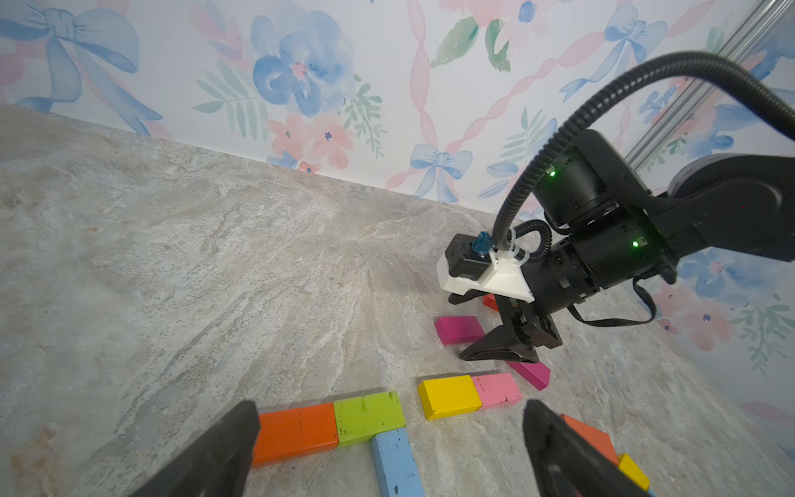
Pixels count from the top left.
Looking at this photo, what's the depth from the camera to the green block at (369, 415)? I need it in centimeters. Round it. 23 cm from the camera.
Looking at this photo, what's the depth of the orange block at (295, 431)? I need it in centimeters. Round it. 20 cm from the camera.
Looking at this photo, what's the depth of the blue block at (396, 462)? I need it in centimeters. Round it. 21 cm from the camera.
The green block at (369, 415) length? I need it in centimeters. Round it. It's about 6 cm long.
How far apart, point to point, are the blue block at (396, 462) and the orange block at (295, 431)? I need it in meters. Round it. Best guess: 0.08 m.
